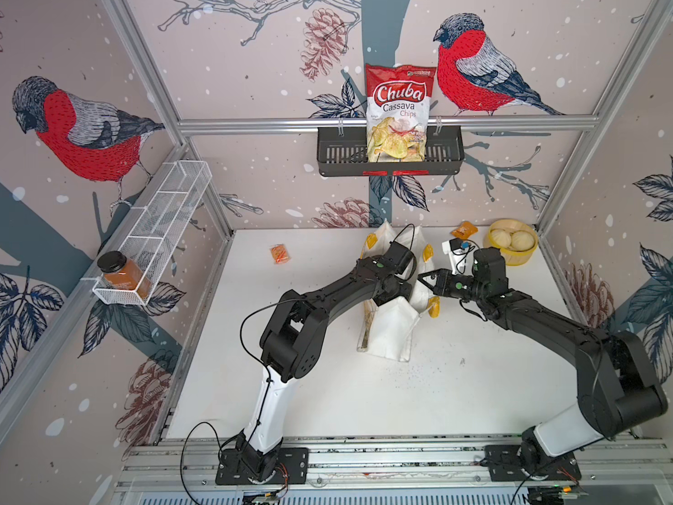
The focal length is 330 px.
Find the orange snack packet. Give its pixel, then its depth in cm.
(279, 254), 113.7 cm
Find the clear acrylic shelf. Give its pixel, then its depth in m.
(176, 188), 0.910 m
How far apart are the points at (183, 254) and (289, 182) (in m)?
0.408
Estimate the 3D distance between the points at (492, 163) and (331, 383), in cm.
85.9
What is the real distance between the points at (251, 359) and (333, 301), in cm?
16.6
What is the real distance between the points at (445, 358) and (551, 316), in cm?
39.5
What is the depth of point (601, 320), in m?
0.976
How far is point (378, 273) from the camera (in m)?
0.699
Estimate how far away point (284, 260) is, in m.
1.136
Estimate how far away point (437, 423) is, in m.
0.815
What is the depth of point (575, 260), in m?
1.091
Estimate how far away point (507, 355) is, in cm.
92.1
